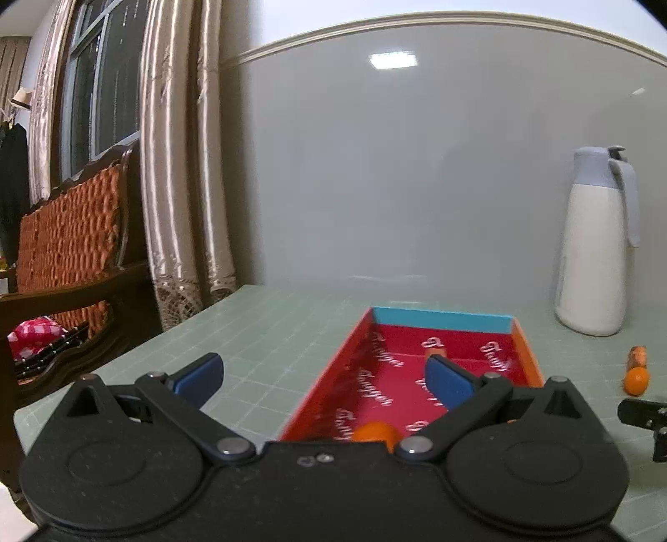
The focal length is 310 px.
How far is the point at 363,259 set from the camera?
598mm

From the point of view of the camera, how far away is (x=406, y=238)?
1.816ft

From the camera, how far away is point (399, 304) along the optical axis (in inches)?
20.83

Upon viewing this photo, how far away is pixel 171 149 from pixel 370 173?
1.316ft

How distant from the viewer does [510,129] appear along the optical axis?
42.2 centimetres

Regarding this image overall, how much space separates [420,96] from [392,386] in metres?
0.48

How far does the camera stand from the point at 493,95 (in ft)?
1.36

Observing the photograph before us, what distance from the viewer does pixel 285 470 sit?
5.3 centimetres

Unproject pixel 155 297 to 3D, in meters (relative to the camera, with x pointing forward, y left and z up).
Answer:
(0.648, 0.398, -0.035)

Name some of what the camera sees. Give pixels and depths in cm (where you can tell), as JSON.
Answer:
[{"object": "red-lined box", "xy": [329, 392], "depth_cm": 23.5}, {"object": "grey lid", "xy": [593, 167]}, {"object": "wooden chair", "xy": [71, 250], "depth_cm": 76.0}, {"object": "orange", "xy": [375, 432], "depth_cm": 18.6}]

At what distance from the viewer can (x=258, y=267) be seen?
702mm

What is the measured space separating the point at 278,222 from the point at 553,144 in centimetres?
57.3

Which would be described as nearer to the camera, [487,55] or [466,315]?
[466,315]

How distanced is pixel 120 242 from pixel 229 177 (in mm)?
325

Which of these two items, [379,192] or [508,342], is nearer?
[508,342]

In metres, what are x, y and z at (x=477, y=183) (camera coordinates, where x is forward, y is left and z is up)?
(0.475, -0.261, 0.172)

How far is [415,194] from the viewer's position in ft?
1.72
